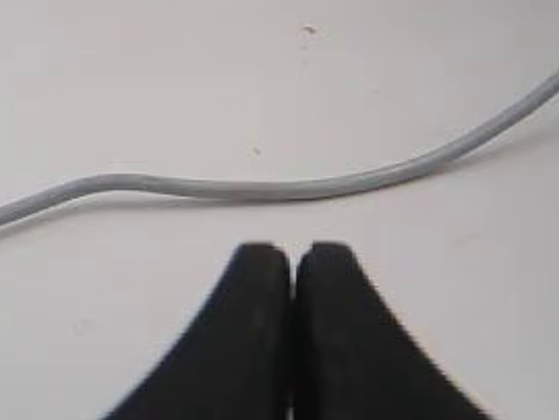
How far back from the lens is point column 491, row 172 in centimeters?
=> 41.5
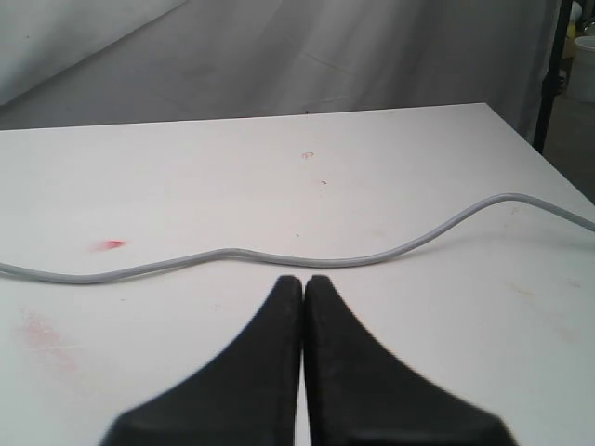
How far back from the lens is point column 589, row 175 in centimeters?
=> 200.2
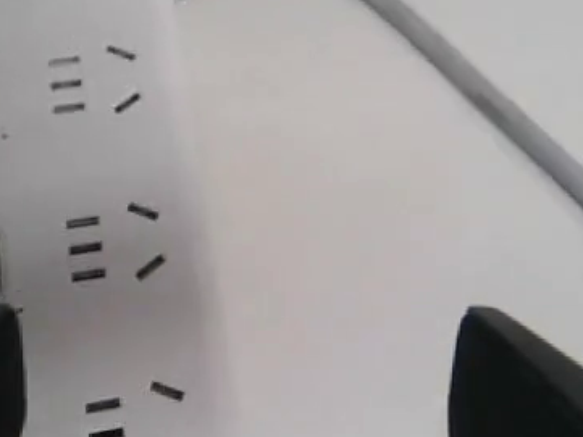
How far back from the lens is point column 569, row 183 in centimeters?
=> 23.8
